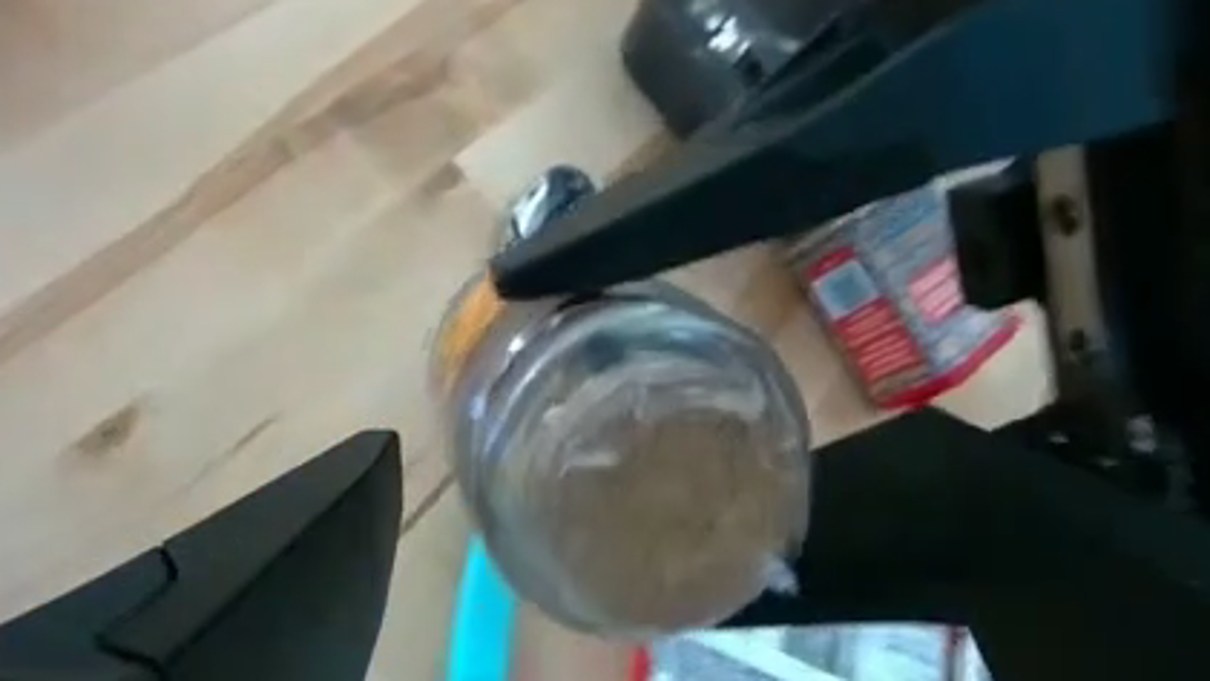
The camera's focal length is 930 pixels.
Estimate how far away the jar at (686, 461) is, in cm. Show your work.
Physical size ~ 3.8 cm
Edge pixels: (454, 458), (813, 463)
Apparent size = sqrt((813 - 454)**2 + (463 - 458)**2) = 359 px
Distance = focal length * physical size / apparent size = 930 * 3.8 / 359 = 9.8 cm
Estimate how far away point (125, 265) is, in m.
0.294
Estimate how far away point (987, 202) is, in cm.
15.5
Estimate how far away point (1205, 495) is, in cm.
12.8
